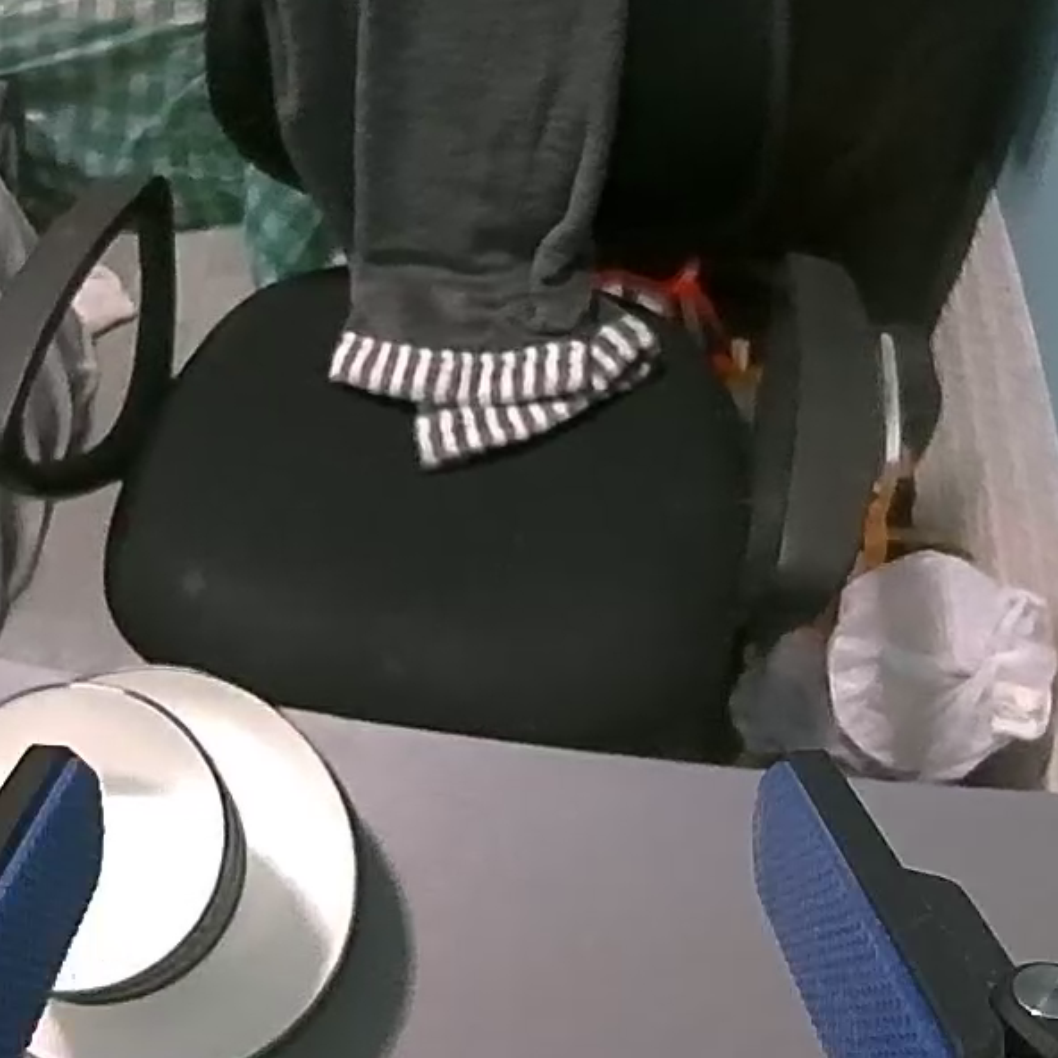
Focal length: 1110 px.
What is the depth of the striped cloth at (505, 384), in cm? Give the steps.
Physical size ~ 20.4 cm
Edges: (392, 398), (655, 366)
Size in pixels = sqrt((655 - 392)**2 + (398 - 366)**2) = 265 px
Distance from the camera = focal length * physical size / size in pixels = 1110 * 20.4 / 265 = 85.4 cm
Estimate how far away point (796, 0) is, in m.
0.895
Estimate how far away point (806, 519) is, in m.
0.597
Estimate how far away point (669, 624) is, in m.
0.743
